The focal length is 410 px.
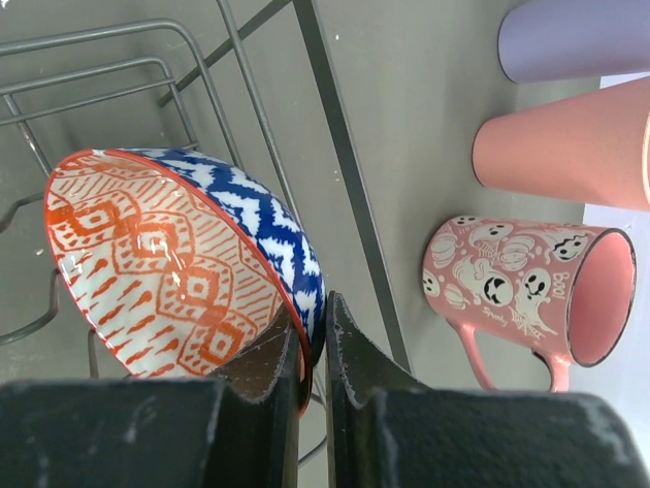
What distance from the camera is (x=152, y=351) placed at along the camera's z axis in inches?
6.87

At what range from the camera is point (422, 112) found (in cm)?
30.3

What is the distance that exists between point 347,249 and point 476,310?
99mm

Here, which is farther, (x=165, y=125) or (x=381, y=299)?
(x=381, y=299)

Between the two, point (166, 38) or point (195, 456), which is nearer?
point (195, 456)

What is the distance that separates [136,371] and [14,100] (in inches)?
5.06

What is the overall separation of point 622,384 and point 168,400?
0.584m

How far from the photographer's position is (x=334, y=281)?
10.92 inches

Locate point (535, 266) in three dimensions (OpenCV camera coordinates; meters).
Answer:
(0.127, 0.014, 0.242)

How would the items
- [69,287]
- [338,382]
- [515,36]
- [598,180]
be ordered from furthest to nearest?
1. [515,36]
2. [598,180]
3. [69,287]
4. [338,382]

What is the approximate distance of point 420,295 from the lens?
0.326m

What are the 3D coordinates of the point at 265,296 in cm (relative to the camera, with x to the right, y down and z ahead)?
(-2.4, 2.2, 16.6)

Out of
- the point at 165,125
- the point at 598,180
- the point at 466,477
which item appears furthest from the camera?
the point at 598,180

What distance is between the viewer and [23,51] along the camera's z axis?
0.565 feet

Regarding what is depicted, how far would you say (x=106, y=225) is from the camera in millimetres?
156

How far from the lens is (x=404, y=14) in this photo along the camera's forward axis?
0.924 feet

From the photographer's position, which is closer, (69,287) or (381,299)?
(69,287)

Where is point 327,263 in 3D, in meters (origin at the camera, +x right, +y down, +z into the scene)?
(0.002, 0.013, 0.273)

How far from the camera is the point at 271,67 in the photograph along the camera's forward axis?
23.4 cm

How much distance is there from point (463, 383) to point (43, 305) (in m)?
0.336

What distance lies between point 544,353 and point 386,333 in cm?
10.8

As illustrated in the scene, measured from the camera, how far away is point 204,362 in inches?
6.91

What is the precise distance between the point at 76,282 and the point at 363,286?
18.4 centimetres
